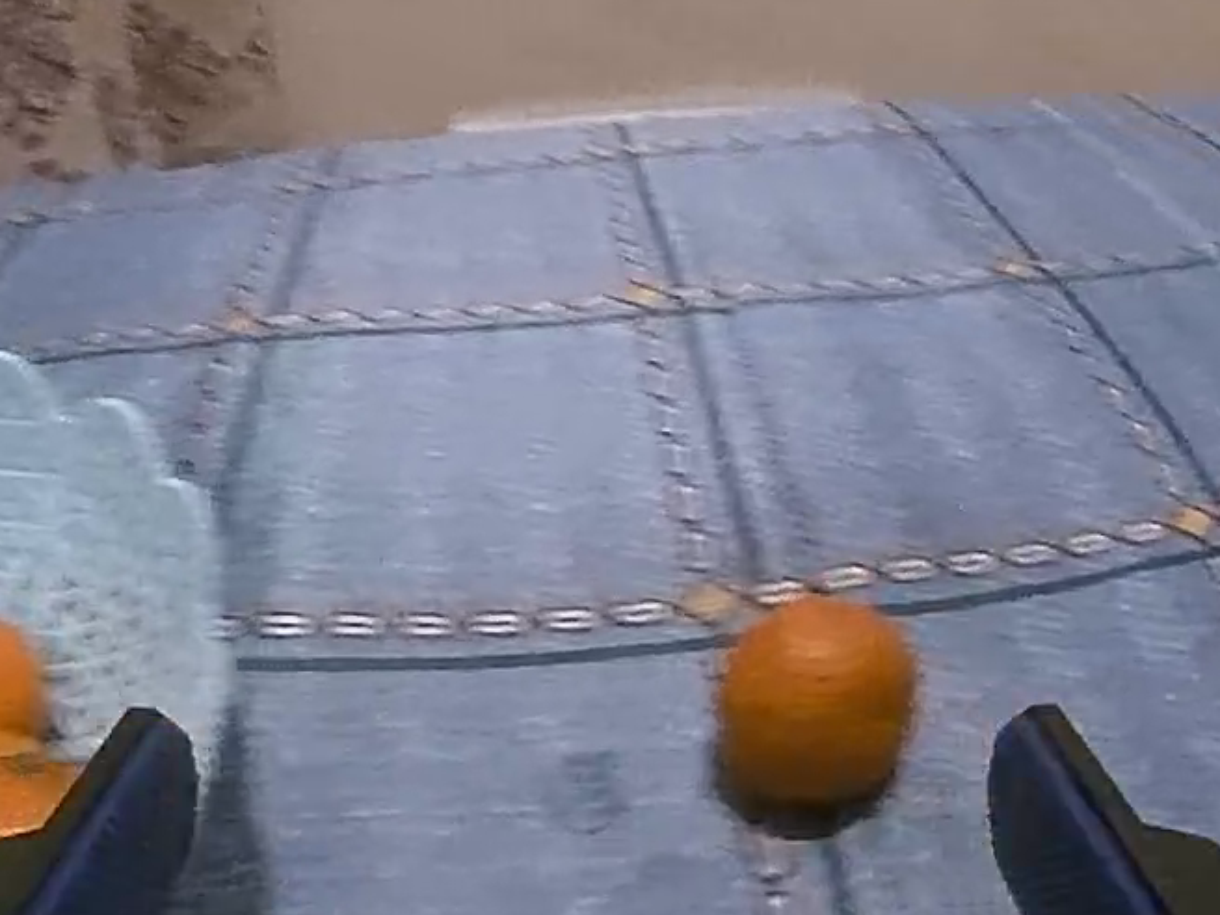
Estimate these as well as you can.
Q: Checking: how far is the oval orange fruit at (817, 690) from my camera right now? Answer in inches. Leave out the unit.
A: 7.7
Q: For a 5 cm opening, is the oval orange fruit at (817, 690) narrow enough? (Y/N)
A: Y
